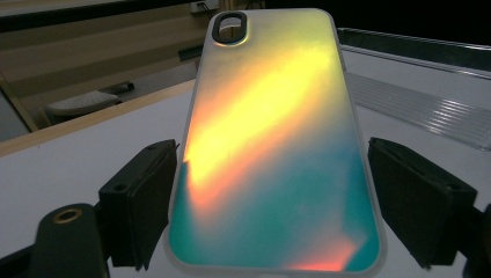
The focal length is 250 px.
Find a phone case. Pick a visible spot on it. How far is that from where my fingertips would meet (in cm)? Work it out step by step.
Where the fingertips would meet: pixel (267, 155), depth ≈ 11.4 cm
Phone case: pixel (275, 209), depth ≈ 7.8 cm
Ahead = object depth - fingertip depth = 7.8 - 11.4 = -3.6 cm
Right of the fingertips ≈ -0.1 cm
Down from the fingertips ≈ 1.4 cm
Straight-line distance = √(ahead² + right² + down²) = √((-3.6)² + (-0.1)² + 1.4²) = 3.9 cm
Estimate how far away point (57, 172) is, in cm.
27.9
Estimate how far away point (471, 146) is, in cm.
25.8
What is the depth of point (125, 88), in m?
2.035
